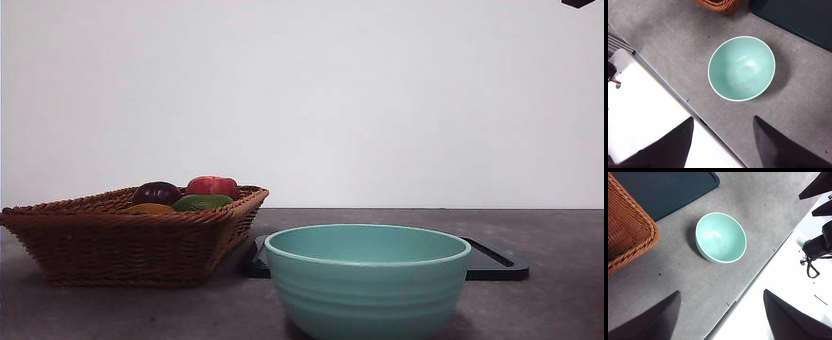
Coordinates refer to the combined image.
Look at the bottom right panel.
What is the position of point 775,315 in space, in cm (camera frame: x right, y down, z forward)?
(3.3, 3.7, 9.8)

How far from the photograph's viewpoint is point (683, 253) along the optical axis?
0.354 m

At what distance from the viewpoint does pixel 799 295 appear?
45.1cm

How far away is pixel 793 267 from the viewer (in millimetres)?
479

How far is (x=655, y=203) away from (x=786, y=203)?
0.446 metres

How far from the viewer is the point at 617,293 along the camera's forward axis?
0.279 meters

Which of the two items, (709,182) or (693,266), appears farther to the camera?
(709,182)

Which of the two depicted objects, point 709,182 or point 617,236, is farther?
point 709,182

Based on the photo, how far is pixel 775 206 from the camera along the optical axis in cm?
54.5

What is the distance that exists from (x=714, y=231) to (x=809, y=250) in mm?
313

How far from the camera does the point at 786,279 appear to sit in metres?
0.451

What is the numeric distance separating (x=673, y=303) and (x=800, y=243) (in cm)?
51.9

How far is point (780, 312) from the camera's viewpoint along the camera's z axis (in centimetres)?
9.0

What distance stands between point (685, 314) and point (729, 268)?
5.66 inches

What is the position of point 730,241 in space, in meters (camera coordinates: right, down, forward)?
(0.020, -0.038, 0.398)

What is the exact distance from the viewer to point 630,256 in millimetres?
250

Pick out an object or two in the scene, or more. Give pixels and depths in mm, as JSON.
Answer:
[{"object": "bowl", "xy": [720, 238], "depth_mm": 403}]

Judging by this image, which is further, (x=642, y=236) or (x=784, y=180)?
(x=784, y=180)
